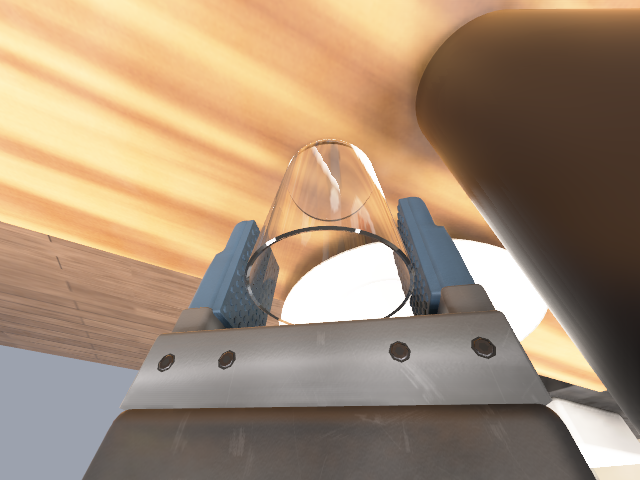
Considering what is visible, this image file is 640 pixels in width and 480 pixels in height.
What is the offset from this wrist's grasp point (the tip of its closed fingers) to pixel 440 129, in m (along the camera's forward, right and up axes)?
(-0.023, 0.047, 0.047)

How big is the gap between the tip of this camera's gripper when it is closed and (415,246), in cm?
5.0

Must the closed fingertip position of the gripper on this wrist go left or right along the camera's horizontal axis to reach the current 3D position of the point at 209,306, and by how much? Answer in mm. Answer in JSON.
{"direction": "left", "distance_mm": 44}

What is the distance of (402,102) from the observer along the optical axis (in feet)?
0.482

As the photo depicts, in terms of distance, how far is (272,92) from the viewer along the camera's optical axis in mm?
146

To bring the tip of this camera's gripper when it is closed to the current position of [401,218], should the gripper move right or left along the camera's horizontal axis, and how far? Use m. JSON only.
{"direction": "right", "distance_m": 0.029}

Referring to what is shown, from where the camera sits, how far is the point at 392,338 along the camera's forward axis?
2.38 inches

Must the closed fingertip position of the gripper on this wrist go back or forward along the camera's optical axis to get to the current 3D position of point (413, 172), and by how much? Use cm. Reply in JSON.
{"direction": "forward", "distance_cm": 4.5}

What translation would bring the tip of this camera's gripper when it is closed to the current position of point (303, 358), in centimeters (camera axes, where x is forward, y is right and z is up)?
(-7.0, -0.9, -3.0)

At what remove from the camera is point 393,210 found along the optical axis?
198mm

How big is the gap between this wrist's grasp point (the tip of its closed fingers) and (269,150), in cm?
8.1

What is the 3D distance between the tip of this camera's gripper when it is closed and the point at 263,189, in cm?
8.5

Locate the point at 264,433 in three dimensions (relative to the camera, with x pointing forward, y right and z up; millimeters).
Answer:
(51, -11, -39)

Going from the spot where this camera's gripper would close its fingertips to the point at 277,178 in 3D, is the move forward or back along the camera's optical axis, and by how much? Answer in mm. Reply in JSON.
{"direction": "forward", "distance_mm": 52}

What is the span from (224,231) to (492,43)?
205mm

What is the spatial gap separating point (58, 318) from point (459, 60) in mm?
3202

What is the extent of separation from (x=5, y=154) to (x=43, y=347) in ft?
12.393

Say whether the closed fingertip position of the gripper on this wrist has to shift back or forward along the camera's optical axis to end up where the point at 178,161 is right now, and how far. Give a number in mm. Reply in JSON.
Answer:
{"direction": "forward", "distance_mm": 47}

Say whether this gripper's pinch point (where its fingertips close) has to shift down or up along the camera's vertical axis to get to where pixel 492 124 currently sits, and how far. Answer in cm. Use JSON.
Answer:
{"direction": "up", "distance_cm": 3.3}

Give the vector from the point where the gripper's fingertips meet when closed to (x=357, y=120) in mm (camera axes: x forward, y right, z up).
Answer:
(23, 18, 73)
